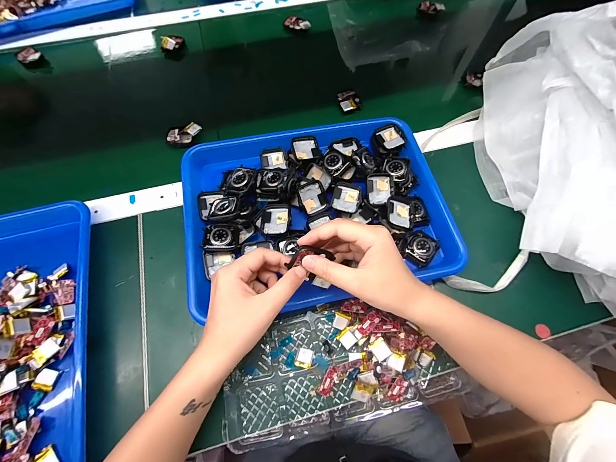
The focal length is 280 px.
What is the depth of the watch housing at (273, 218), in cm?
35.7
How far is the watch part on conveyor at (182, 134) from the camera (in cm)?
44.5
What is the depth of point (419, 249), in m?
0.350
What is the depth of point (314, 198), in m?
0.363
